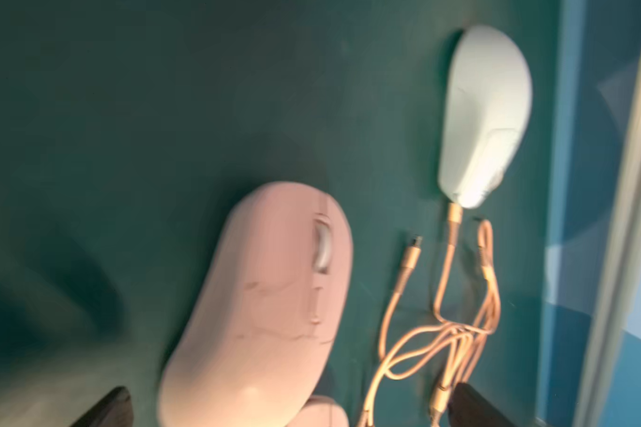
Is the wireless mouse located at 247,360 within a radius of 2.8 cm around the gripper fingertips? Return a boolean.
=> true
